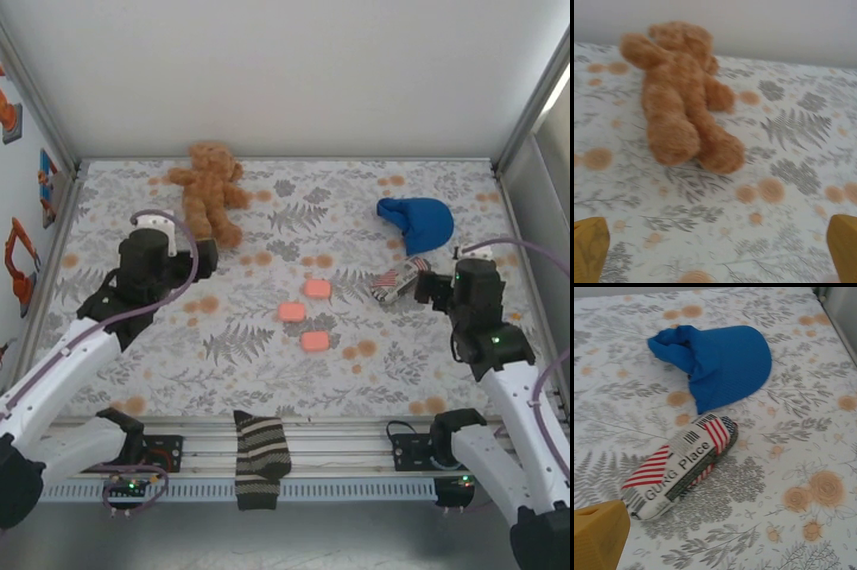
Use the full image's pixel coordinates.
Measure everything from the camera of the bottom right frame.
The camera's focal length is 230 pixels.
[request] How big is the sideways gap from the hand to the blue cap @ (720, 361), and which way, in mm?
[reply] 34 mm left.
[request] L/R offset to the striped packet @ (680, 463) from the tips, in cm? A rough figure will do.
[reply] 7 cm left or so.
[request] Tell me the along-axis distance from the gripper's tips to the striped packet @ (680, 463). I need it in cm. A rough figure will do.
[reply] Approximately 15 cm.
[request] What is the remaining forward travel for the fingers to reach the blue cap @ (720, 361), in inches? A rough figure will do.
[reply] The blue cap @ (720, 361): 11 in.
